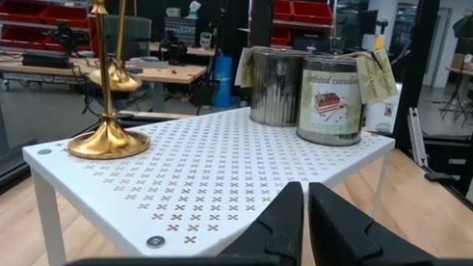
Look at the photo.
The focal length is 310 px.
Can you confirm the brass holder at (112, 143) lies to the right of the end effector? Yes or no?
No
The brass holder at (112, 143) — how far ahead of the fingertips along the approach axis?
About 15.4 cm
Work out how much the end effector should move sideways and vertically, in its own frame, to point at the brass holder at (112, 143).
15.3 cm to the left and 3.4 cm down
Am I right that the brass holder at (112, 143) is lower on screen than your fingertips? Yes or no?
No
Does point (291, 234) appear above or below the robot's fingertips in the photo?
Below
